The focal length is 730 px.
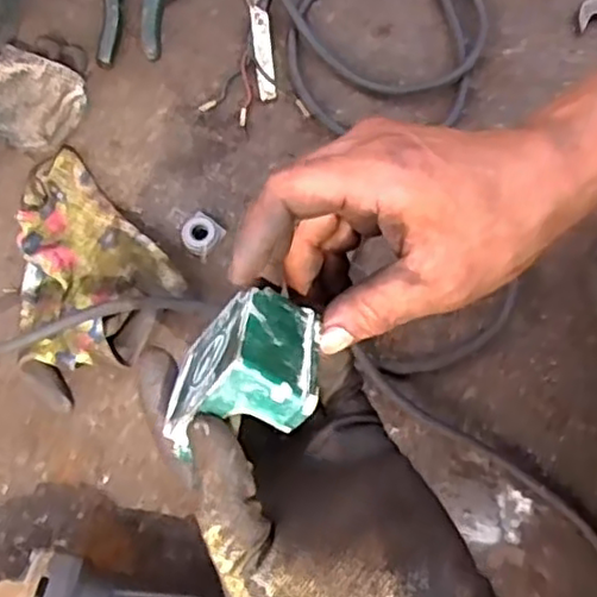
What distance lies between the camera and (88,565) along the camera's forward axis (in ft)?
1.497

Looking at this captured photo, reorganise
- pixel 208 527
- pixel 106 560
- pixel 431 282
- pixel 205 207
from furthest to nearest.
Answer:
pixel 205 207 > pixel 106 560 > pixel 431 282 > pixel 208 527

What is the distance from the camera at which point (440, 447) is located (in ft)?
1.725

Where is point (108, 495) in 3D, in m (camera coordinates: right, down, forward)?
(-0.131, 0.135, 0.514)

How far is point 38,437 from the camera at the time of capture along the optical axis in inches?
20.56

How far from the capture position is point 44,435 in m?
0.522

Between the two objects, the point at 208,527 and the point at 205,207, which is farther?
the point at 205,207

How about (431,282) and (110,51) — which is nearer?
(431,282)

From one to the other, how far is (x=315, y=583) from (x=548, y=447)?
0.304 metres

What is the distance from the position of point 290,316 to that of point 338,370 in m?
0.049

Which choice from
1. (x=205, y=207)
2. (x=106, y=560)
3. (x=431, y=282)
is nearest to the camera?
(x=431, y=282)

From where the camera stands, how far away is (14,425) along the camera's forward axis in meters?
0.522

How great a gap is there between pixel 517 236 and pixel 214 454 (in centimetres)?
15.2

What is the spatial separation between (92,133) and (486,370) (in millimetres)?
351

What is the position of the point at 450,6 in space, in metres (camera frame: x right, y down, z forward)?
(0.126, -0.243, 0.591)

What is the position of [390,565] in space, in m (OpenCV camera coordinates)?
(0.035, 0.102, 0.285)

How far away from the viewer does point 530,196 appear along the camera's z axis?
30.3cm

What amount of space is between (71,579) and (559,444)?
1.101 ft

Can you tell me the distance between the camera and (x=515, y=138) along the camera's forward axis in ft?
1.045

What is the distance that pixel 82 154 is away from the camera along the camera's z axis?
1.843 feet

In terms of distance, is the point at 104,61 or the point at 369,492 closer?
the point at 369,492

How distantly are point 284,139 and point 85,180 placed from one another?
0.156m

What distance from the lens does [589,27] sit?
584 millimetres
